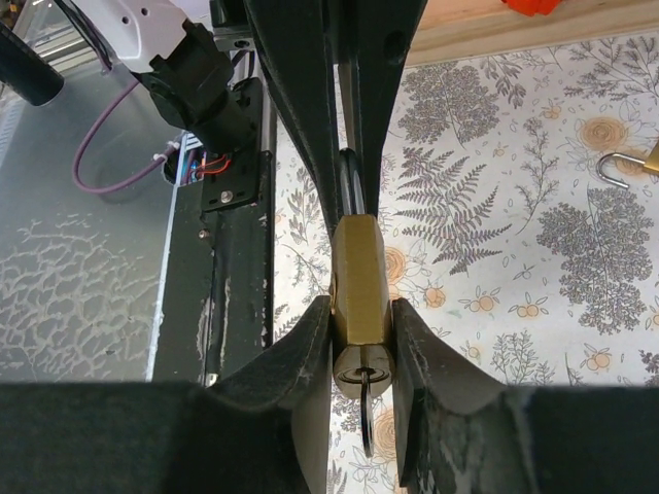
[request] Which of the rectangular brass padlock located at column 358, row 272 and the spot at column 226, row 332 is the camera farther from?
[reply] spot at column 226, row 332
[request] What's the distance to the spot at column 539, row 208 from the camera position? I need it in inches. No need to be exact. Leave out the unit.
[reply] 15
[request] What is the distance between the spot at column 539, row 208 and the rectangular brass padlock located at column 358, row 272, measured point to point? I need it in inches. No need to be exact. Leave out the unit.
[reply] 13
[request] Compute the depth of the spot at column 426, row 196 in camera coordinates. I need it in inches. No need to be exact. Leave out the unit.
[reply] 17
